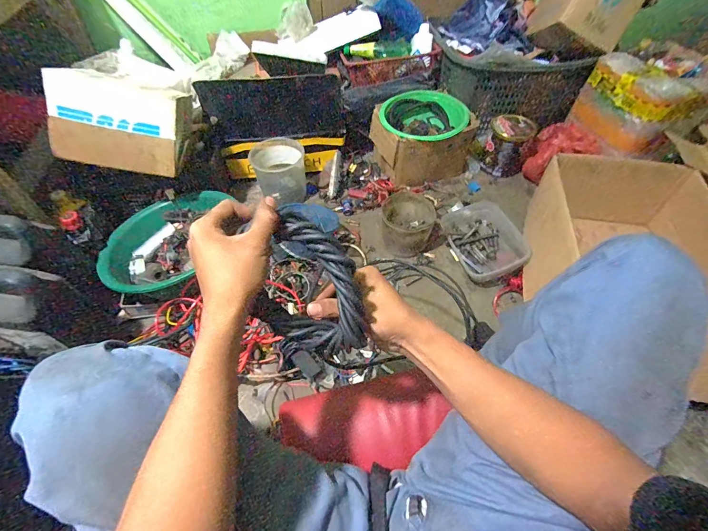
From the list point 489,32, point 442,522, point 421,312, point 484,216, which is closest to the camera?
point 442,522

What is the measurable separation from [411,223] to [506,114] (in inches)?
19.80

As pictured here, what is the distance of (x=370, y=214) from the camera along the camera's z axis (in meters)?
1.097

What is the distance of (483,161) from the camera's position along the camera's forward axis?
1.175m

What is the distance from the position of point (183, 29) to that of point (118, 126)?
1.723 ft

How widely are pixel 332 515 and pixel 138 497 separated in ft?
0.707

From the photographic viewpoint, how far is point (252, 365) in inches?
31.50

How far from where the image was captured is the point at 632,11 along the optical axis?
905 mm

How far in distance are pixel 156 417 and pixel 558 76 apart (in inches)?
49.59

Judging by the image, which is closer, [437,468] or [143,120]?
[437,468]

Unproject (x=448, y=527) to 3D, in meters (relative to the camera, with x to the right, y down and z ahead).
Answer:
(0.102, 0.283, 0.373)

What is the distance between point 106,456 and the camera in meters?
0.282

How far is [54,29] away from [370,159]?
90.7 cm

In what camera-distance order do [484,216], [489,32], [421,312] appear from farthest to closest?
1. [489,32]
2. [484,216]
3. [421,312]

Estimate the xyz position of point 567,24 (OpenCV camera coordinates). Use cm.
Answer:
(60.2, -67.7, 97.5)

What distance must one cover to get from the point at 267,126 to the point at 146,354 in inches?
35.72

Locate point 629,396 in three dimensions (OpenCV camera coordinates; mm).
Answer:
(299, 142, 375)

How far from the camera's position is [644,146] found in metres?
0.983

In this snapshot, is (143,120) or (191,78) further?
(191,78)

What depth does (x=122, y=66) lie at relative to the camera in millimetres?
1050

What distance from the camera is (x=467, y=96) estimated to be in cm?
112.8

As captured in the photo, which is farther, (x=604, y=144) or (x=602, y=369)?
(x=604, y=144)

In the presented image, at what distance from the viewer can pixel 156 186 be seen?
3.153 ft
